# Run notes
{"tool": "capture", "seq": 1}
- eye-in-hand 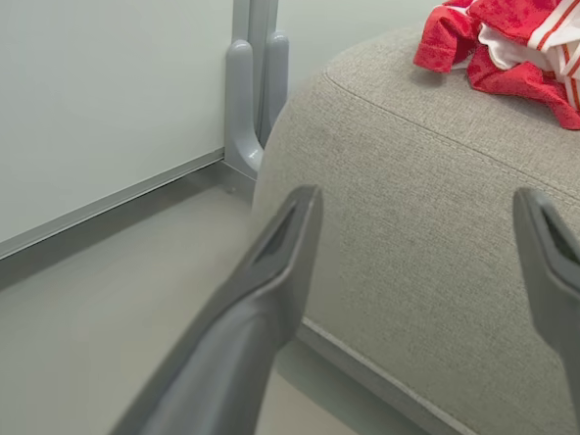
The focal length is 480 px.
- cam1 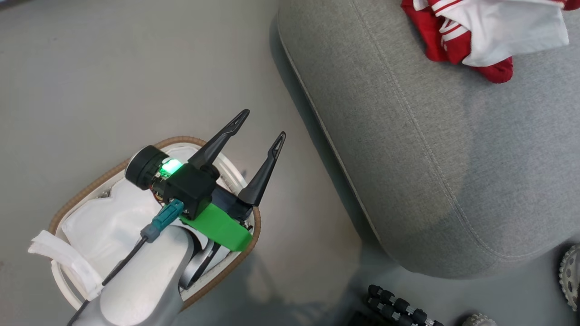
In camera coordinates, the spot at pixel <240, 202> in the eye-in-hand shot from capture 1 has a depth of 29.3 inches.
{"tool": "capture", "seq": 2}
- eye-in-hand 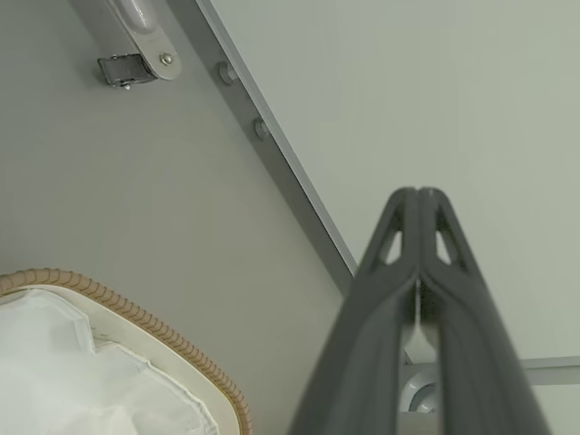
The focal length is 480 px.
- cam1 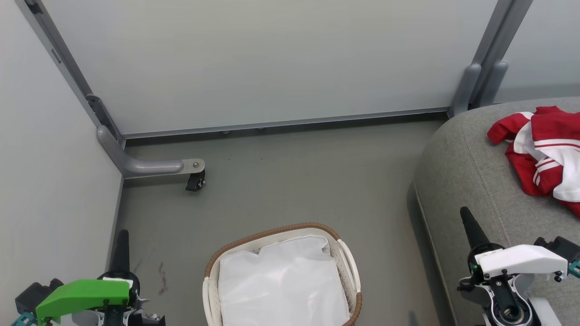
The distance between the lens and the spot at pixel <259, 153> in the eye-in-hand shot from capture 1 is 28.0 inches.
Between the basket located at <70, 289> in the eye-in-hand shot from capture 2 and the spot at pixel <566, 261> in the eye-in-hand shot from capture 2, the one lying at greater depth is the spot at pixel <566, 261> in the eye-in-hand shot from capture 2.
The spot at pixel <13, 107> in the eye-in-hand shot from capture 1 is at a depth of 18.9 inches.
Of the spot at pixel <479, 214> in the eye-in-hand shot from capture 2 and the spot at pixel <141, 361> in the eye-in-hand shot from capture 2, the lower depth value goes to the spot at pixel <141, 361> in the eye-in-hand shot from capture 2.
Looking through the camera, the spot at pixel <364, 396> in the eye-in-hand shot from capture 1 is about 20.4 inches away.
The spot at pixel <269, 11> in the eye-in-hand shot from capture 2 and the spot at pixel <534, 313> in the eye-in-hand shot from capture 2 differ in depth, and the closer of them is the spot at pixel <269, 11> in the eye-in-hand shot from capture 2.
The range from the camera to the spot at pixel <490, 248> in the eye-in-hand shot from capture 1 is 11.6 inches.
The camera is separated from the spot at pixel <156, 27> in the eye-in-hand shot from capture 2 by 22.1 inches.
